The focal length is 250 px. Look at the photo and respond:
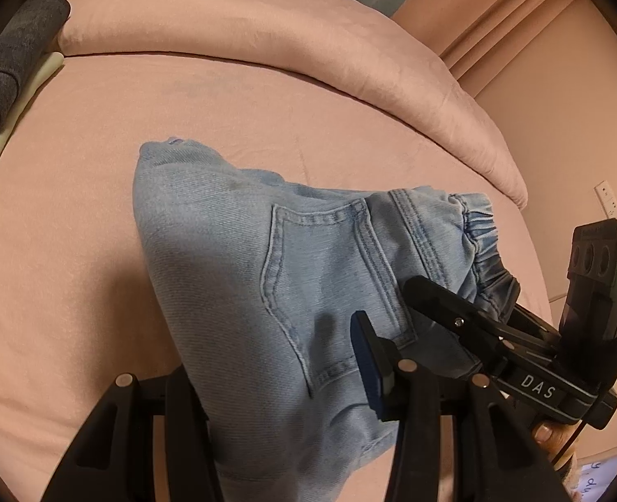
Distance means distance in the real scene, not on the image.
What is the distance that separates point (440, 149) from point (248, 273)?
1.425 feet

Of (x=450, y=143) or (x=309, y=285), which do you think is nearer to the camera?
(x=309, y=285)

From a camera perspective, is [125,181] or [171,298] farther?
[125,181]

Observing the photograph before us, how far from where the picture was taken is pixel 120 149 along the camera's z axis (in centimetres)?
13.3

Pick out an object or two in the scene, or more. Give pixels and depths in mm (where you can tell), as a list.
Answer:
- gathered elastic waistband (483, 248): 154 mm
- pink bed sheet (80, 190)
- light-blue denim pants (241, 273): 101 mm

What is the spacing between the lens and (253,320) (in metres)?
0.092

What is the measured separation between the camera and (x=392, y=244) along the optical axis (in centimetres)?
15.3

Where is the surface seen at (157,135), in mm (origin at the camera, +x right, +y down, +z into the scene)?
(-112, -87, 151)

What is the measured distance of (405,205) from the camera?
5.99 inches

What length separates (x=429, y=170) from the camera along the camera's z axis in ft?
1.078

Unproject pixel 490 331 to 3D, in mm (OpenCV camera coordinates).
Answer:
(101, 44, 110)

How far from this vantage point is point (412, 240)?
0.488 feet

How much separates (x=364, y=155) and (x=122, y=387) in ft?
0.916

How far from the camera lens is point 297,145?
0.705 feet

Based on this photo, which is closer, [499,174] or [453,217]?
[453,217]

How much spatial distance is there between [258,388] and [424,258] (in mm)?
121

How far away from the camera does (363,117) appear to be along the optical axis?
0.959ft

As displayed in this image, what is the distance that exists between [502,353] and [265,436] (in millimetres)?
120
